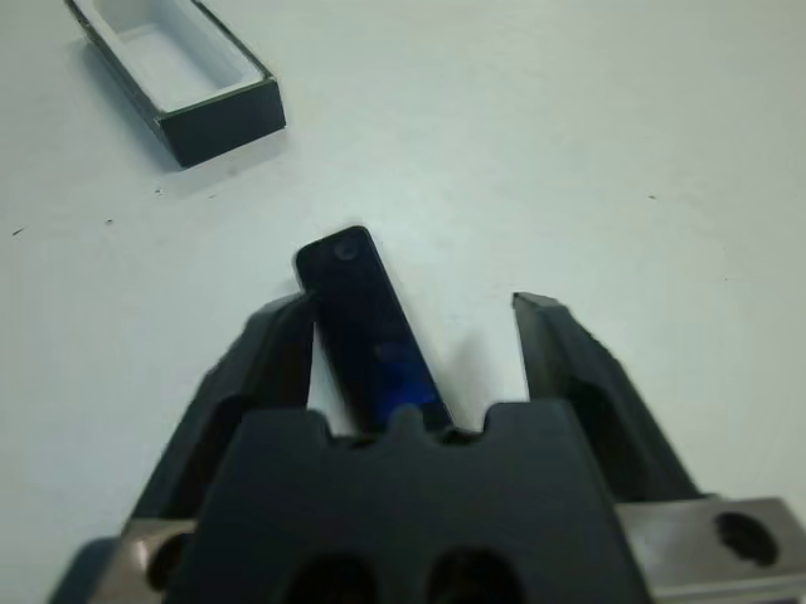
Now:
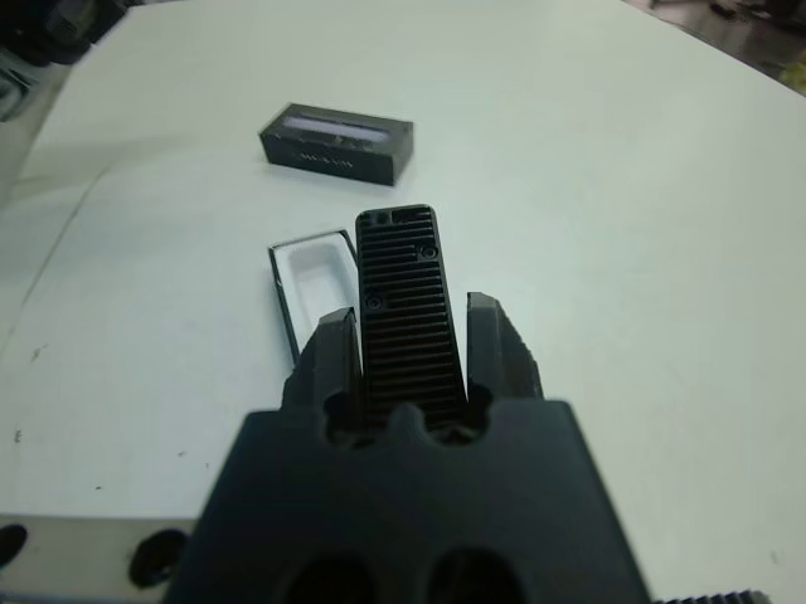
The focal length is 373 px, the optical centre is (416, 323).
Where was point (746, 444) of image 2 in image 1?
[637, 115]
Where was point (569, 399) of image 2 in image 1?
[472, 103]
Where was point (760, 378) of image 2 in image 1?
[639, 66]
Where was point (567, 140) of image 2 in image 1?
out of view
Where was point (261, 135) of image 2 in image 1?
out of view
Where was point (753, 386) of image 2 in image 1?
[635, 73]
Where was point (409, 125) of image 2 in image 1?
out of view
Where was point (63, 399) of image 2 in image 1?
out of view
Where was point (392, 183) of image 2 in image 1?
out of view
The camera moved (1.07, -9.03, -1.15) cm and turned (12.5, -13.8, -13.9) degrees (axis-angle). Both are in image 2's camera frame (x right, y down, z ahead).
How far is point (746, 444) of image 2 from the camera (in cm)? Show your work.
Same point in image 1: (637, 115)
Lens distortion: small
Without the rotation = (637, 115) rotated by (-12.5, 13.8, 13.9) degrees = (796, 255)
Shift in y = 255 - 444 = -189 px
Pixels from centre = 255 - 323 = -68 px
Depth = (focal length * move down - pixels from centre * move ahead) / shift = (373 * (-9.03) - (-68) * (-1.15)) / (-189) = (-3368.19 - 78.2) / (-189) = -3446.39 / (-189) = 18.2 cm
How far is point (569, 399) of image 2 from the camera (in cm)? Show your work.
Same point in image 1: (472, 103)
Lens distortion: small
Without the rotation = (472, 103) rotated by (-12.5, 13.8, 13.9) degrees = (601, 218)
Shift in y = 218 - 399 = -181 px
Pixels from centre = 218 - 323 = -105 px
Depth = (focal length * move down - pixels from centre * move ahead) / shift = (373 * (-9.03) - (-105) * (-1.15)) / (-181) = (-3368.19 - 120.75) / (-181) = -3488.94 / (-181) = 19.3 cm
